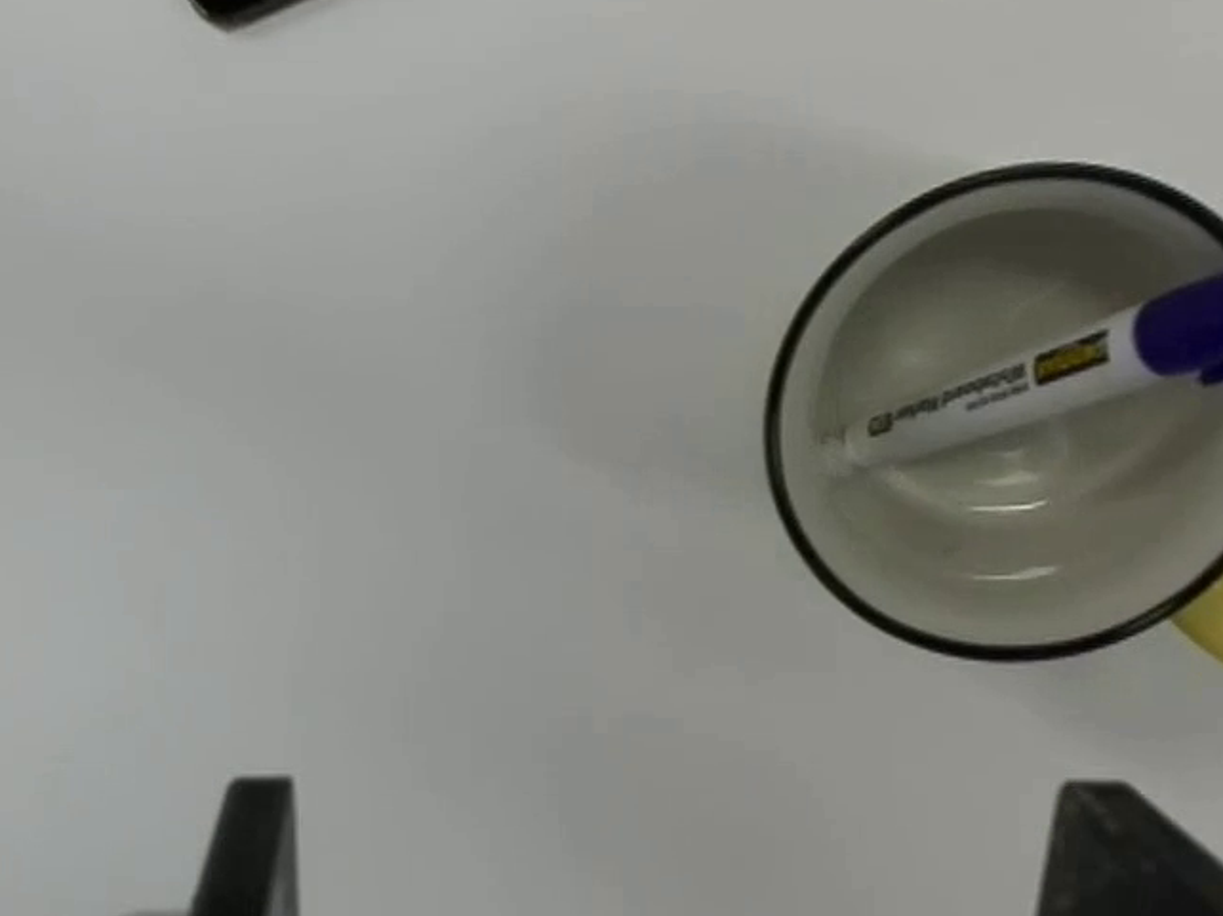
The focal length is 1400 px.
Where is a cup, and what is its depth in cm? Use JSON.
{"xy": [1014, 549], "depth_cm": 34.3}
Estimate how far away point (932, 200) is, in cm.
26.7
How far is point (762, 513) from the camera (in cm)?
38.2
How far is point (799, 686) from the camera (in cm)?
39.6
